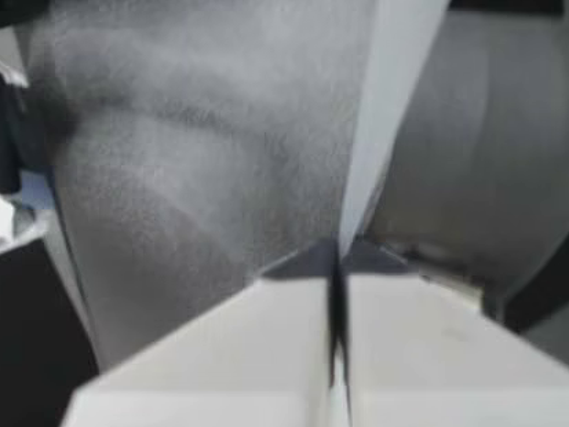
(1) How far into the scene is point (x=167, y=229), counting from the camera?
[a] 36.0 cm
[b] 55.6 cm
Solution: a
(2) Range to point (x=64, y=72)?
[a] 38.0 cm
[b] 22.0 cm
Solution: a
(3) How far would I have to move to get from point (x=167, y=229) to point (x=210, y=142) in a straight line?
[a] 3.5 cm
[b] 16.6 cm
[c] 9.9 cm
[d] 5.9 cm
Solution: d
